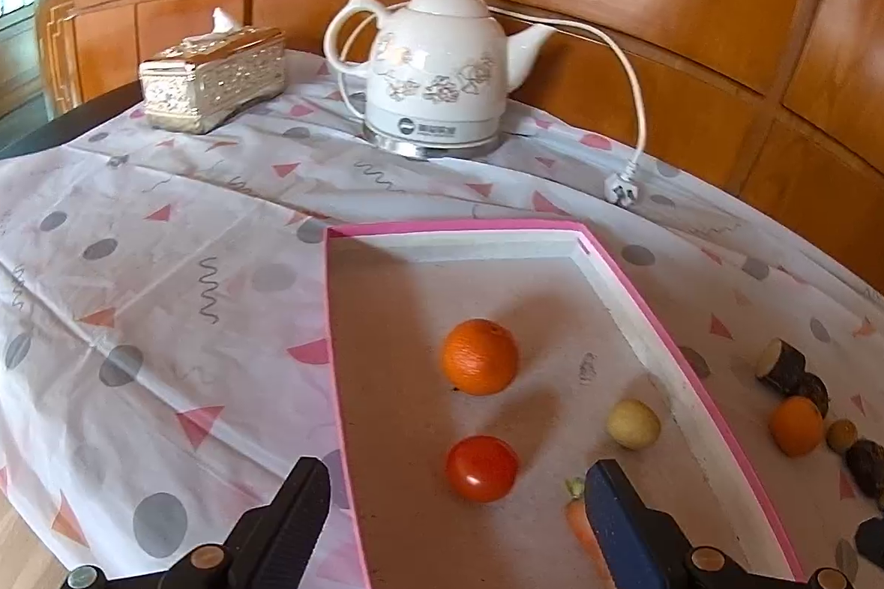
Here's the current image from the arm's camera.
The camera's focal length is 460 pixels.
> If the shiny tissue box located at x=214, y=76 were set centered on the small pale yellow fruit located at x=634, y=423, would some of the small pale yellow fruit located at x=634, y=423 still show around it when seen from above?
no
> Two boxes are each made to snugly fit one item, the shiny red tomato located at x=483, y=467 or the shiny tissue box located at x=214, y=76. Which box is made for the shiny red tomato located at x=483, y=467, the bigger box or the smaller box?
the smaller box
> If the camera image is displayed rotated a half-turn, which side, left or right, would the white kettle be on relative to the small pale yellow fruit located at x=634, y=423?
right
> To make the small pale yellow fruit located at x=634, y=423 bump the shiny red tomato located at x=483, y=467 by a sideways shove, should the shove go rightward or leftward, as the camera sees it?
leftward
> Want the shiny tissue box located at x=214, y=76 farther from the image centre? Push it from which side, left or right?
right
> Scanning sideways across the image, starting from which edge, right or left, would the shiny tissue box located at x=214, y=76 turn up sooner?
left
